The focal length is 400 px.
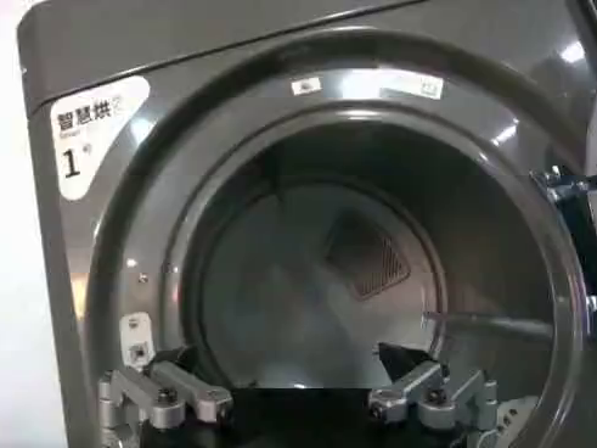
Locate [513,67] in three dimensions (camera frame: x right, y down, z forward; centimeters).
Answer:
(10.6, -7.8, 20.8)

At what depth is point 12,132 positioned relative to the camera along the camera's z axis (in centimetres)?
27.8

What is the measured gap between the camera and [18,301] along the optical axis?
25.4cm

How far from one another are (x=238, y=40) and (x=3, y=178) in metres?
0.203

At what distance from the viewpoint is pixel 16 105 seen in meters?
0.282

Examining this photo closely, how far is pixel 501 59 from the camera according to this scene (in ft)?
0.684

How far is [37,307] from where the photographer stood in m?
0.254

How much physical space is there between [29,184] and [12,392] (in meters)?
0.141

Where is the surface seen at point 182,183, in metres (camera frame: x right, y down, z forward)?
(-0.058, -0.020, 0.197)

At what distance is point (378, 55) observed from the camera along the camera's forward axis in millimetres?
210

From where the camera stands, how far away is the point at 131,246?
0.188m

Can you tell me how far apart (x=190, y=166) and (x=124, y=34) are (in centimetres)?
8.2

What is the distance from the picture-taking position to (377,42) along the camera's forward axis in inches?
8.01

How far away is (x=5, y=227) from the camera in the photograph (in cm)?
26.4

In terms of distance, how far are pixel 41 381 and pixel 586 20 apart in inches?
14.60

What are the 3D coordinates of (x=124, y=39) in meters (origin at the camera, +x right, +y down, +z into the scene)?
(-0.093, -0.098, 0.207)
